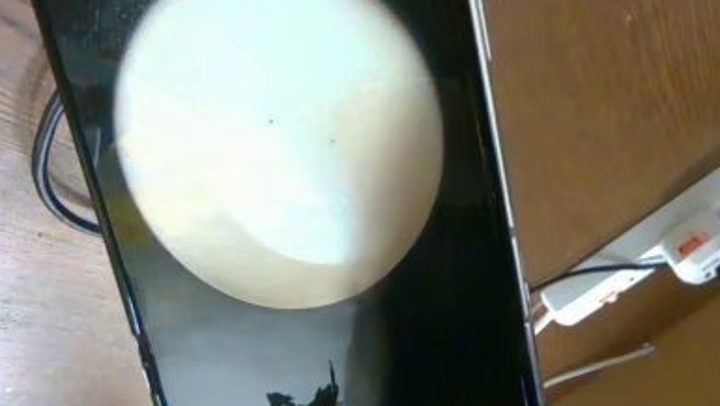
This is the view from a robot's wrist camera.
distance camera to the spot at 590,247 ... 46.7 cm
farther from viewpoint the spot at 560,53 vs the spot at 247,319 ... the spot at 560,53
the spot at 470,309 z-depth ... 9.8 cm
the spot at 399,8 depth value ... 9.0 cm
the spot at 517,206 depth (from camera) ... 37.2 cm
the spot at 470,309 ↔ the spot at 560,53 distance ... 21.5 cm
depth to the spot at 324,158 ... 9.9 cm
